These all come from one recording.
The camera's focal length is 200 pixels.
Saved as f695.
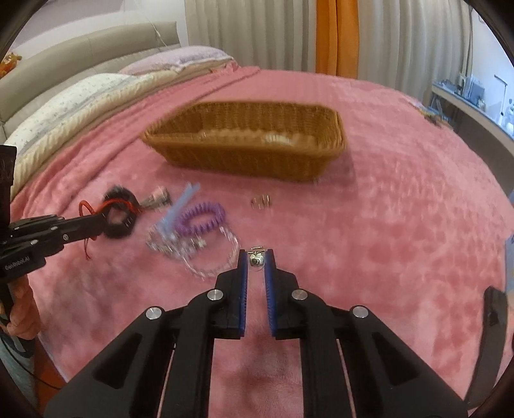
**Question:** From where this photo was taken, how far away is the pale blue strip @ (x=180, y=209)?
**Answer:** 0.217 m.

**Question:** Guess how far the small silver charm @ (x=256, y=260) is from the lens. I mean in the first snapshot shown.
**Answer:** 0.129 m.

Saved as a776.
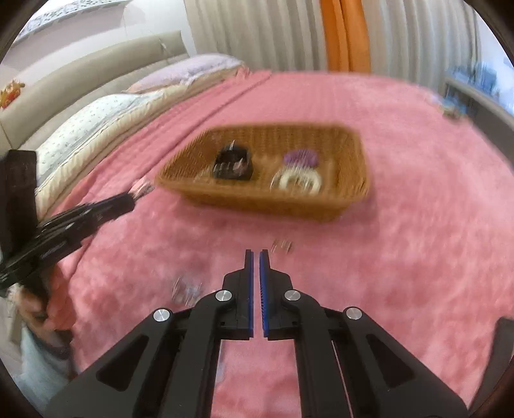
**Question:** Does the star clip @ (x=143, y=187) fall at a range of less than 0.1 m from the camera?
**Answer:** No.

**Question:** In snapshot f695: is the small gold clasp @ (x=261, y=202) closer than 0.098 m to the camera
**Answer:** No.

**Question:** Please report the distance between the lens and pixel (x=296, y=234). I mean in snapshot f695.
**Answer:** 0.190 m.

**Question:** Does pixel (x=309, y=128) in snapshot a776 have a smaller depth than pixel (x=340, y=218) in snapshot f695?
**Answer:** No.

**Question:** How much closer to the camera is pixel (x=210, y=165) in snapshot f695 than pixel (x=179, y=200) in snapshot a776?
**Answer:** 0.050 m.

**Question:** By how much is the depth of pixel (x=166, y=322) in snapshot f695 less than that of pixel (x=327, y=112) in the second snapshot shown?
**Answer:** 0.413 m.

